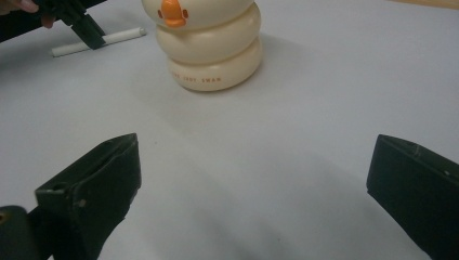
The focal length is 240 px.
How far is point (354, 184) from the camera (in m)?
0.155
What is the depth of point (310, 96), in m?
0.214
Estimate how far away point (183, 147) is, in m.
0.198
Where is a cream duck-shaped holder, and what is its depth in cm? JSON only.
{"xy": [208, 29], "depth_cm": 18.9}
